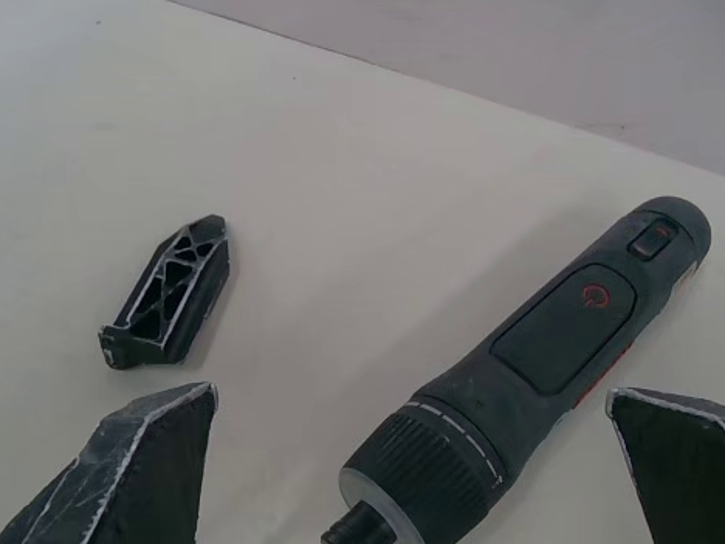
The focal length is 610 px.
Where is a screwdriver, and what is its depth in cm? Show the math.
Location: (525, 386)
Opposite edges: (419, 389), (515, 479)
Apparent span = sqrt((515 - 419)^2 + (479 - 389)^2) = 132 px
True span ≈ 3.8 cm
Depth = focal length * true span / apparent span = 610 * 3.8 / 132 = 17.6 cm
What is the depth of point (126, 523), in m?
0.07
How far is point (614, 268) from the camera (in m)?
0.21
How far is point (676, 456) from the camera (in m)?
0.08
